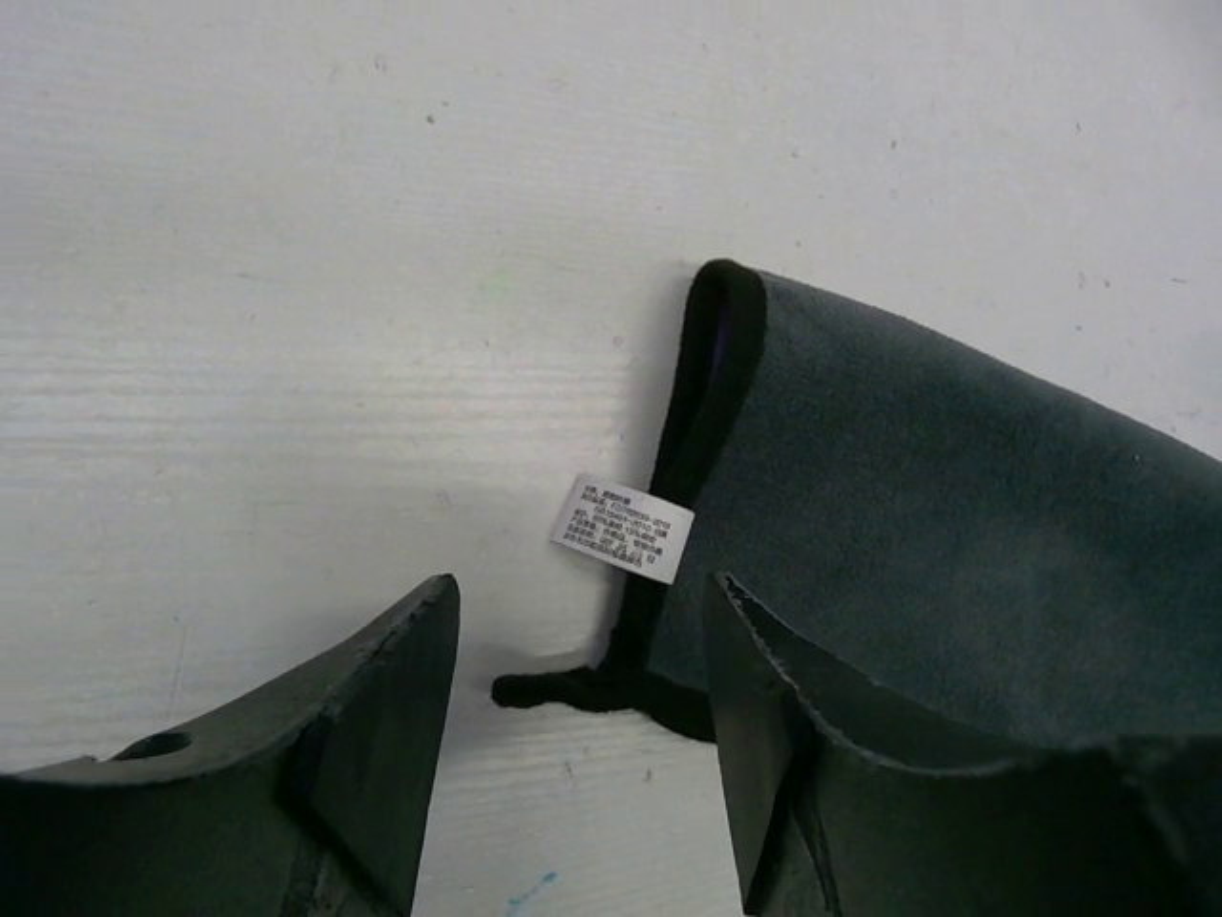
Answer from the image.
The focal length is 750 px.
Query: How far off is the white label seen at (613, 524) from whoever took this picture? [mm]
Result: 202
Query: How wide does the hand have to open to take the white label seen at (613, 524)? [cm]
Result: 2.0
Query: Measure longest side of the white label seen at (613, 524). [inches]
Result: 1.3
